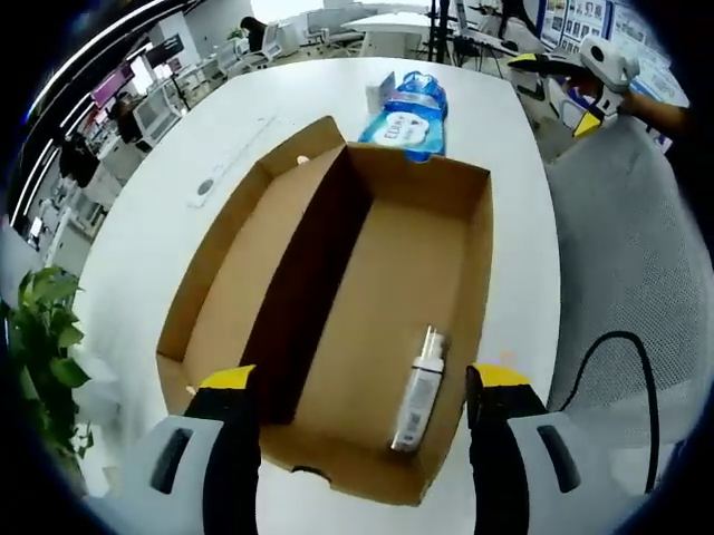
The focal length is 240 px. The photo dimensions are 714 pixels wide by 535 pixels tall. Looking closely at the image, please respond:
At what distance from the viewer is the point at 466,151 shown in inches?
13.07

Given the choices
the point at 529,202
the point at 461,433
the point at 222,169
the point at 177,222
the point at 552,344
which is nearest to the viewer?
the point at 461,433

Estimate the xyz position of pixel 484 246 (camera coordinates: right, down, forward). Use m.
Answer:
(0.098, -0.015, 0.176)

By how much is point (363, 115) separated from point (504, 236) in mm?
341

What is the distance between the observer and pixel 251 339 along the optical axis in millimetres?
151

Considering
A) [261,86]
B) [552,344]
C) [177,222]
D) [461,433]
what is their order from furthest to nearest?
1. [261,86]
2. [177,222]
3. [552,344]
4. [461,433]

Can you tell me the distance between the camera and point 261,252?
7.87 inches

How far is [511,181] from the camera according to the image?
301mm

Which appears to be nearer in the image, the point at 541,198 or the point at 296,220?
the point at 296,220

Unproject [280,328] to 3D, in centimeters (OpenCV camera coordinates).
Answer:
(-7.1, 5.2, 18.4)

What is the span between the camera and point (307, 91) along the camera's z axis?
0.476 metres

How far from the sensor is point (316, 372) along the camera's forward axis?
0.216 metres

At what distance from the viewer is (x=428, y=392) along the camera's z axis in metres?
0.176

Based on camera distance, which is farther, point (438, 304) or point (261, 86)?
point (261, 86)

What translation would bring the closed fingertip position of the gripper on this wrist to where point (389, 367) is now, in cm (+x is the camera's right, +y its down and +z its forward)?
(2.6, 4.8, 8.9)

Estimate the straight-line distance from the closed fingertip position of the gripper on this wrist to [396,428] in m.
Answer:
0.105

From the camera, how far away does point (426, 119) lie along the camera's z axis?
0.326 metres

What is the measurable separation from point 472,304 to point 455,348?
42 millimetres

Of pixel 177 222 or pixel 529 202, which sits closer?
pixel 529 202

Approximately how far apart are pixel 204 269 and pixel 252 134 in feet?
1.096

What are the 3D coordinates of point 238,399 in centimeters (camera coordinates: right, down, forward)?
(-4.9, 5.2, 7.1)

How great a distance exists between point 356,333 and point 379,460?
0.435 feet

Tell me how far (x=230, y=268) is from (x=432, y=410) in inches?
10.00

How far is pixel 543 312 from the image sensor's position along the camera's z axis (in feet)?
0.718

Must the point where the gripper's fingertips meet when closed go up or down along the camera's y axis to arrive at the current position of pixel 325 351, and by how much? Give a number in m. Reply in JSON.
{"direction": "down", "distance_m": 0.036}

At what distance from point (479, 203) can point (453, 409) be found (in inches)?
7.85

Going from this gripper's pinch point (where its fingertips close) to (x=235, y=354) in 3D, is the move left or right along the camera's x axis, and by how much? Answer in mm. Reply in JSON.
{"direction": "left", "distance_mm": 93}
